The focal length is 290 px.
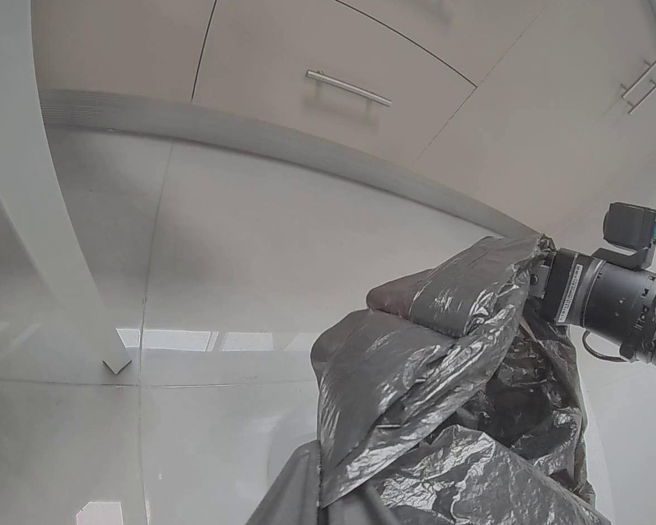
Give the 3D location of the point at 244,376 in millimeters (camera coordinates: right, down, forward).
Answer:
(-103, 139, 330)

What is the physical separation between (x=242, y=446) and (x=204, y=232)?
30.8cm

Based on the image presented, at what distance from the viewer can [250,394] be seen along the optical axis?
31.9 centimetres

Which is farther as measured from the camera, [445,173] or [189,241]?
[445,173]

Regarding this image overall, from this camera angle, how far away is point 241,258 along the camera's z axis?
0.43 metres

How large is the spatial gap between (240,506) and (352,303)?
1.107ft

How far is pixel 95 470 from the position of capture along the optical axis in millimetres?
192

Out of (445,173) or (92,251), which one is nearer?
(92,251)

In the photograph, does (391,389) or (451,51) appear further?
(451,51)

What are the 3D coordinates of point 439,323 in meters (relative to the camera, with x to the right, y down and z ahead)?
(0.036, 0.019, 0.089)

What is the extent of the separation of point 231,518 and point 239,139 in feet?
2.04

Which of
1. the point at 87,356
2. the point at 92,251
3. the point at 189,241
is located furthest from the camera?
the point at 189,241

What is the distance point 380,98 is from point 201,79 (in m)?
0.28

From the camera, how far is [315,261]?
495 mm

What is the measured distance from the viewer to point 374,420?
2.41 inches

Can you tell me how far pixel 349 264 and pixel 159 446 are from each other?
41.0cm

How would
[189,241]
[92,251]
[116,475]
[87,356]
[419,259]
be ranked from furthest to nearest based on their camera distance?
1. [419,259]
2. [189,241]
3. [92,251]
4. [87,356]
5. [116,475]

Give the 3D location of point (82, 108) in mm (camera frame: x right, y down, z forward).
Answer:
(-440, -297, 397)

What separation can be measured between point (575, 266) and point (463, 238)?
719 millimetres

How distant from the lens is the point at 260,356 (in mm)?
355

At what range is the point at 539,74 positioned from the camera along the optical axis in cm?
44.3

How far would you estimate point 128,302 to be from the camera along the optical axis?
1.024 feet

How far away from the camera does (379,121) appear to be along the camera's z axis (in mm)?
518
